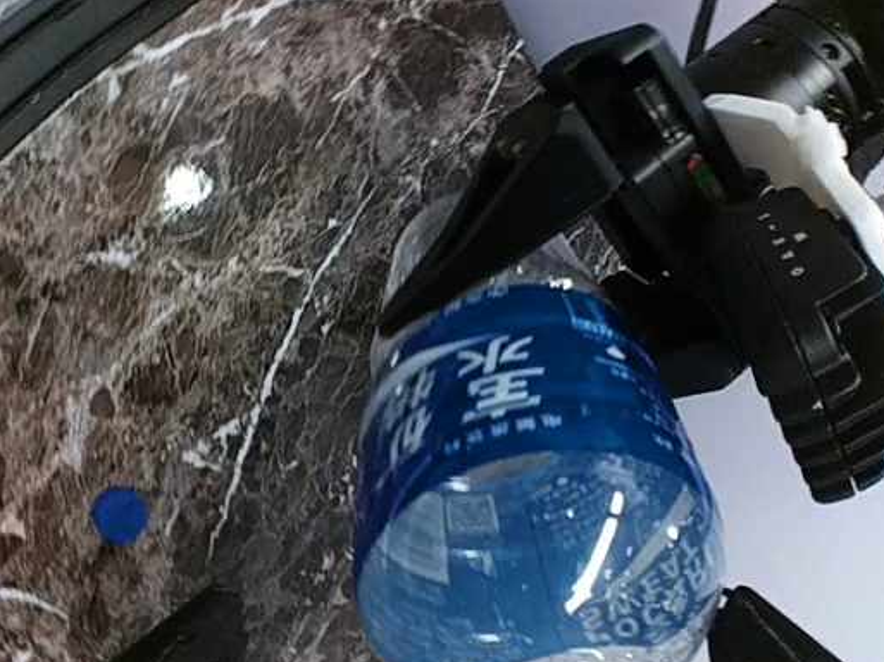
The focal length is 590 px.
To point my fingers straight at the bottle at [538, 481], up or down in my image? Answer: up
